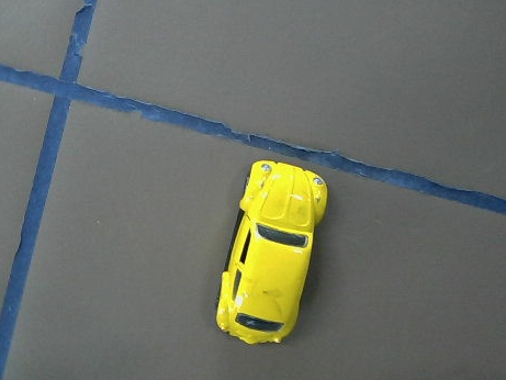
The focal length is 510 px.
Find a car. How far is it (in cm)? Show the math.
Location: (283, 201)
Endpoints: (247, 341), (293, 166)
Apparent size = √((293 - 247)² + (341 - 166)²) = 181 px
True size ≈ 10.4 cm
Distance from the camera = focal length · true size / apparent size = 510 · 10.4 / 181 = 29.3 cm
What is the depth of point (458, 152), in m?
0.320
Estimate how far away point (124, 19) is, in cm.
30.7
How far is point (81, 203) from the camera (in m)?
0.307
